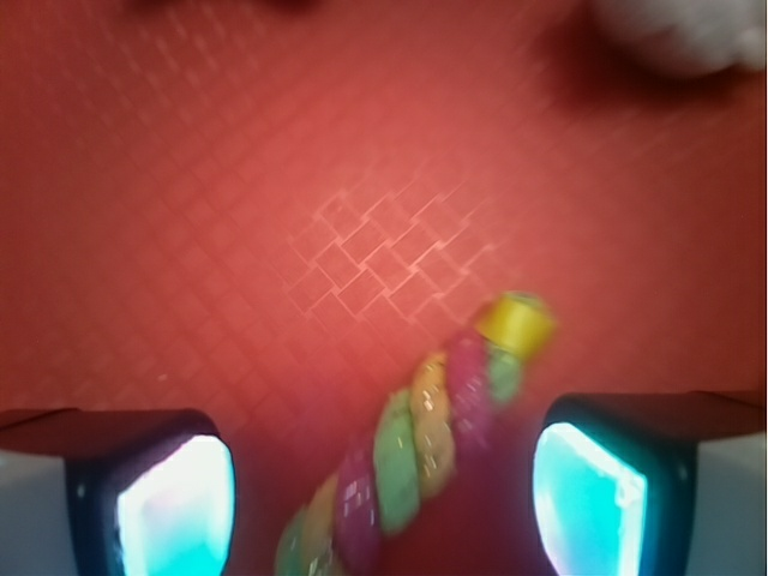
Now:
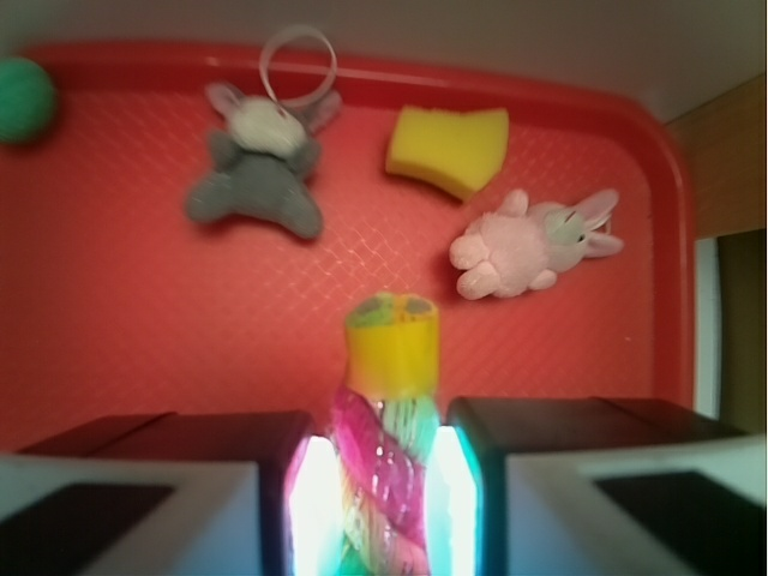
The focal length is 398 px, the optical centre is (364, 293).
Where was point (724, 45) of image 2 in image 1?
out of view
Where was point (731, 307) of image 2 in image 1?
out of view
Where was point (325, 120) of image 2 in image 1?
out of view
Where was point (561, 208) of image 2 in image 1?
out of view
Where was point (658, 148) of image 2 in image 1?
out of view
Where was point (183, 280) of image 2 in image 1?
[81, 80]
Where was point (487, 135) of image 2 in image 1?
out of view
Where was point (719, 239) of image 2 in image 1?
out of view
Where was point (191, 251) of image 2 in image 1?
[101, 35]
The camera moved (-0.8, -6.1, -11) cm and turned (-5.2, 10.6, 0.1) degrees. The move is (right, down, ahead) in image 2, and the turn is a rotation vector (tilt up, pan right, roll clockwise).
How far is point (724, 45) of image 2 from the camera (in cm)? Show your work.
Match in image 1: out of view, so can't triangulate
Estimated depth ≈ 16.3 cm
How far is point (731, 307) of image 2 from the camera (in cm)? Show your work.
Match in image 1: out of view, so can't triangulate
Estimated depth ≈ 23.4 cm
